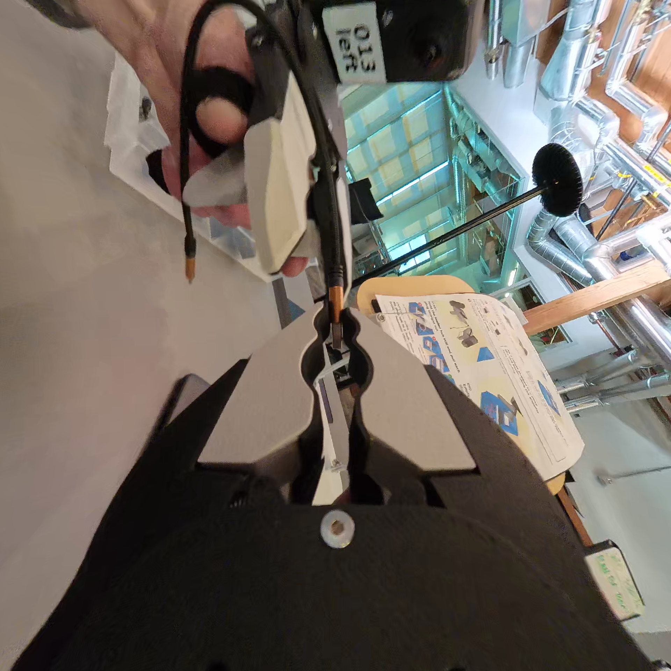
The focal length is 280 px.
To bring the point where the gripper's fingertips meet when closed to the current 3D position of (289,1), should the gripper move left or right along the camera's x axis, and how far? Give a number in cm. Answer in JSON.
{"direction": "left", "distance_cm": 2.2}

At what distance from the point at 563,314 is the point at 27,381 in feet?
9.751

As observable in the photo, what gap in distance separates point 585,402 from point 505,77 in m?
3.874

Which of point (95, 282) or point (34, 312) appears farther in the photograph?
point (95, 282)

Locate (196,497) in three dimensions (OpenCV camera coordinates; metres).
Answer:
(-0.028, 0.033, 0.058)

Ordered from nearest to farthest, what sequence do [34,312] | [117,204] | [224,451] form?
[224,451], [34,312], [117,204]

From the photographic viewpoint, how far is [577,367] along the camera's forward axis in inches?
144.73

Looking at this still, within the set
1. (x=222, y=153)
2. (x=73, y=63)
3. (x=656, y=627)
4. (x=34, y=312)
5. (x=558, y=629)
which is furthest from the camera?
(x=656, y=627)

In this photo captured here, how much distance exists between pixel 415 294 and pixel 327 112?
0.310m

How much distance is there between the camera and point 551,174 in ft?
5.131

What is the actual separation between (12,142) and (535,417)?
0.628 meters

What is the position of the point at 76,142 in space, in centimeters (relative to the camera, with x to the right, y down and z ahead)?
(-25.2, -18.8, 27.4)

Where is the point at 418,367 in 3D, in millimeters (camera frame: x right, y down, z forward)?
(28, 11, 93)

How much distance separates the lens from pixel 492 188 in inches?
181.85

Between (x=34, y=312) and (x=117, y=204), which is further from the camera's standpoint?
(x=117, y=204)

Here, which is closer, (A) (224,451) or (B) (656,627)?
(A) (224,451)

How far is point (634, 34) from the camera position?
2003 mm

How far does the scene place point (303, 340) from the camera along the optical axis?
0.104m

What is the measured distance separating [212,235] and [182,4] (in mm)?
276

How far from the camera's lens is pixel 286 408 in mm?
78

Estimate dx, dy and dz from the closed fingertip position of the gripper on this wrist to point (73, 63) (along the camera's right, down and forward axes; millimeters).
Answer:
(-292, -289, 161)

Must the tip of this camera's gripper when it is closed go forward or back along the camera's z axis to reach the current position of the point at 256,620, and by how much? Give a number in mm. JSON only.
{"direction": "back", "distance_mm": 113}

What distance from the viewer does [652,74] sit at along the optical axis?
2393mm

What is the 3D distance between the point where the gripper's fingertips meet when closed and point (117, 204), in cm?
28.8

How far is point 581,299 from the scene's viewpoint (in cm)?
228.9

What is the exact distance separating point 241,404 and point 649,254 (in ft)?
12.535

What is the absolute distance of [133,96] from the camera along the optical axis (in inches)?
11.36
